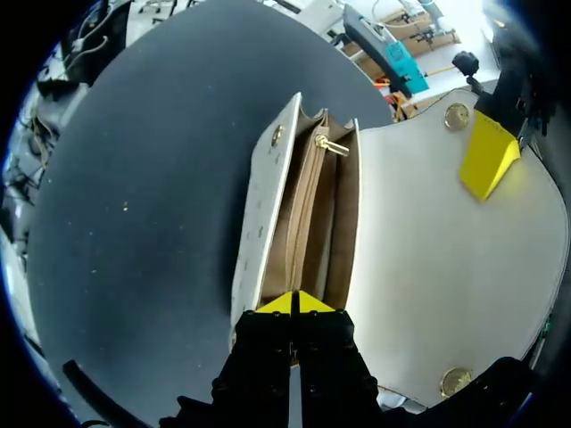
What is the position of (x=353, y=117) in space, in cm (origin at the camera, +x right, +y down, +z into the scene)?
(13.8, -24.8, 38.5)

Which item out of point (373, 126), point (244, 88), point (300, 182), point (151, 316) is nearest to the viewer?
point (300, 182)

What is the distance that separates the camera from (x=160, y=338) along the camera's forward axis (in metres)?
0.14

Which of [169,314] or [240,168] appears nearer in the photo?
[169,314]

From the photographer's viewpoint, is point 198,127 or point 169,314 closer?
point 169,314

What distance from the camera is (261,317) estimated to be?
79mm

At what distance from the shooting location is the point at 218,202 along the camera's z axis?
202mm

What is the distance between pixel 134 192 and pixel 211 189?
0.09 m

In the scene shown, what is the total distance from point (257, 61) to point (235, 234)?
29.9 centimetres

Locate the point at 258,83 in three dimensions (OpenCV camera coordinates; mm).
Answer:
(-60, -222, 240)

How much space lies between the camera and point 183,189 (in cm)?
17.8

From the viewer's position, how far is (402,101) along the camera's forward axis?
97.61 inches

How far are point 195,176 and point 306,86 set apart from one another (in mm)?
279

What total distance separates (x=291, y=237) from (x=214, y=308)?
0.487ft

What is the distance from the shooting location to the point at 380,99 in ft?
1.70

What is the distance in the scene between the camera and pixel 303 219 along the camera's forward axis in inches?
4.51

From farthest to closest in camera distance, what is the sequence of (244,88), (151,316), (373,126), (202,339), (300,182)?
(373,126) > (244,88) > (202,339) > (151,316) > (300,182)

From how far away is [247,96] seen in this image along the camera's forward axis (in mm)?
229

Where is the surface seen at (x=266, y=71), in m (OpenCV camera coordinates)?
(-0.051, -0.261, 0.250)

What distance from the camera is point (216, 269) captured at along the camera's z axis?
0.20 meters

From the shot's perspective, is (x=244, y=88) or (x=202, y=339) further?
(x=244, y=88)

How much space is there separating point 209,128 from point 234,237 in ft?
0.46

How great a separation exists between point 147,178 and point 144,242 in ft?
0.22
